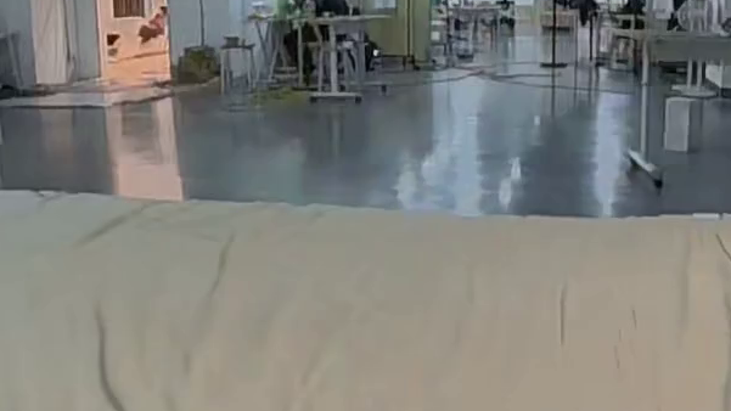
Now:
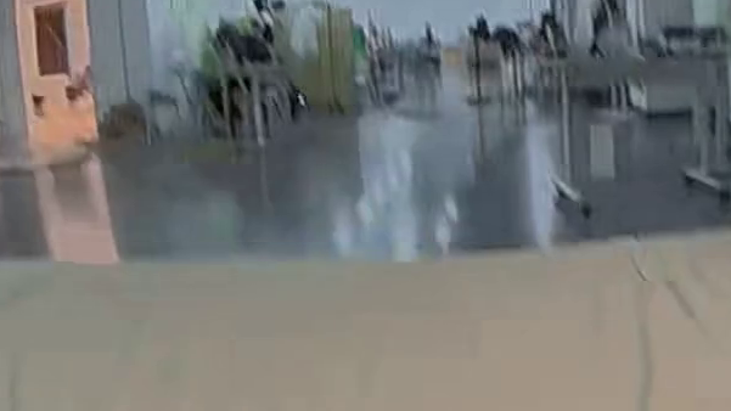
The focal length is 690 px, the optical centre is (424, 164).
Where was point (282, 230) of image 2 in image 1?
[348, 181]
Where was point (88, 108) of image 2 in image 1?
[162, 50]
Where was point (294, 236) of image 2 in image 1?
[359, 187]
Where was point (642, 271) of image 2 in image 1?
[726, 250]
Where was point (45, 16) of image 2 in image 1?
out of view
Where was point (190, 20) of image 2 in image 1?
out of view
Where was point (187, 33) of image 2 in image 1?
out of view
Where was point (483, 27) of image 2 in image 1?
out of view
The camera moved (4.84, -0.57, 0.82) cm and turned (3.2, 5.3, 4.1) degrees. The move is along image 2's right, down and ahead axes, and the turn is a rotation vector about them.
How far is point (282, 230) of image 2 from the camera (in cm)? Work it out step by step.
In image 1: (348, 181)
Lens distortion: small
With the camera's turn undone = (348, 181) rotated by (-3.2, -5.3, -4.1) degrees = (285, 228)
Parallax in x = 285 - 282 = 3 px, too small to triangulate
Estimated depth ~ 346.5 cm
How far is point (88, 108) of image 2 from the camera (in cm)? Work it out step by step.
In image 1: (162, 50)
Lens distortion: too large to triangulate
Estimated depth ~ 762.2 cm
